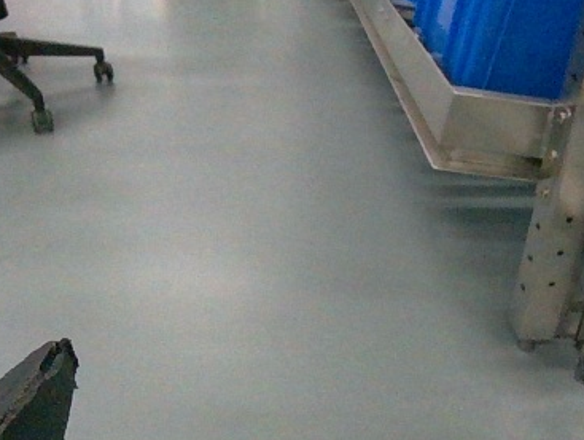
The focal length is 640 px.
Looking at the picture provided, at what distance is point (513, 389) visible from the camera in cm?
87.1

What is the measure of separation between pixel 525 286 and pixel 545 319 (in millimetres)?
56

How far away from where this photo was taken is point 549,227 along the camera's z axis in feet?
2.672

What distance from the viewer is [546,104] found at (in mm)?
797

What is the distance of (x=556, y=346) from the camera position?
3.099 ft

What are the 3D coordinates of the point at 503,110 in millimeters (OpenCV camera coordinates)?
(261, -135, 801)

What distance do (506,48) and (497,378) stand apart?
43.9cm

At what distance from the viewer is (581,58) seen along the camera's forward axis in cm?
72.0

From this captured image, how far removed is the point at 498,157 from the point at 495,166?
1.3 cm

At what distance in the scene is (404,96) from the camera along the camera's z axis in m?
1.020

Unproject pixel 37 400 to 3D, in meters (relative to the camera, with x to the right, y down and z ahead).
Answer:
(-0.036, 0.025, 0.089)

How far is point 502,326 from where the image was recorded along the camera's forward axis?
0.987m

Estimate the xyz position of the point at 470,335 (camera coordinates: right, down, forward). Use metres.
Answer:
(0.265, 0.173, 0.966)

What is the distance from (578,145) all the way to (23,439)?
772 millimetres

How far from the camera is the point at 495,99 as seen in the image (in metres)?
0.792

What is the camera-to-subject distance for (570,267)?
0.846 m
